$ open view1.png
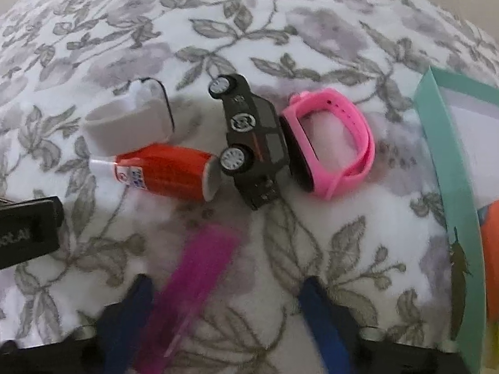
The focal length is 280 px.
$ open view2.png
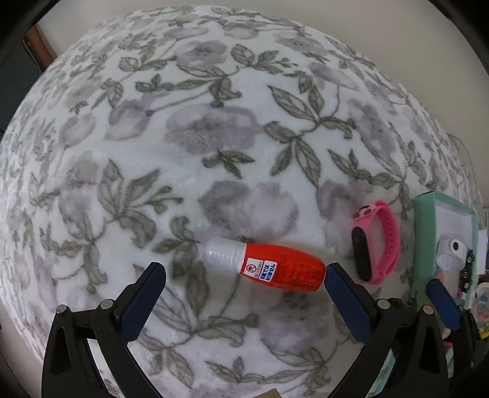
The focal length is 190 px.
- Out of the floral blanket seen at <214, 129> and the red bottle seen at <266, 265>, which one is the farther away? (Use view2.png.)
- The floral blanket
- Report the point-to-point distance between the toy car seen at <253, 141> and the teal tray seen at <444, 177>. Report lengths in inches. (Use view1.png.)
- 4.5 inches
